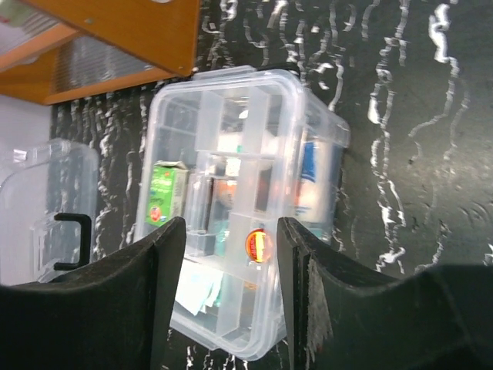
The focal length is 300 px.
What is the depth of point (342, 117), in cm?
31.3
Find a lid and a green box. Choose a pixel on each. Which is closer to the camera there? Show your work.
Lid: at (245, 129), depth ≈ 23.5 cm
Green box: at (168, 183), depth ≈ 27.9 cm
Comparison: 23.5 < 27.9
Closer to the camera: lid
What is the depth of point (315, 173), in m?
0.29
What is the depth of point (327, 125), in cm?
26.5
